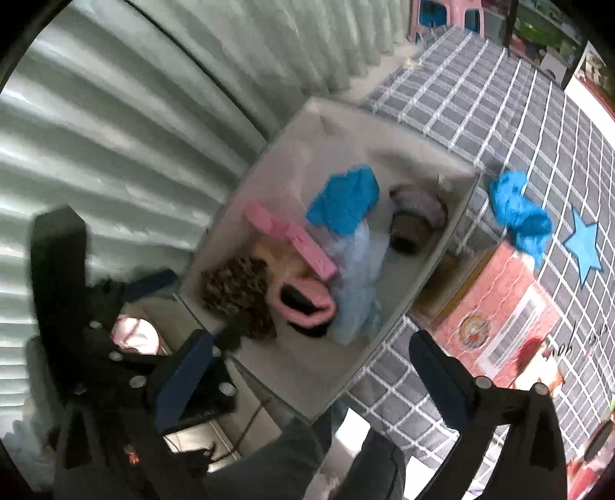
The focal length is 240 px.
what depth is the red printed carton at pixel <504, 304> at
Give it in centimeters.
10.8
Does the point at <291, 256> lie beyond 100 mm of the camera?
Yep
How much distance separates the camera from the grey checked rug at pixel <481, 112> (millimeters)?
245
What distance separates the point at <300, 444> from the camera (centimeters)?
37.0
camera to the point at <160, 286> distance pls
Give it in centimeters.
18.5
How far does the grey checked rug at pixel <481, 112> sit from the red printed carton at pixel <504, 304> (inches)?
13.2
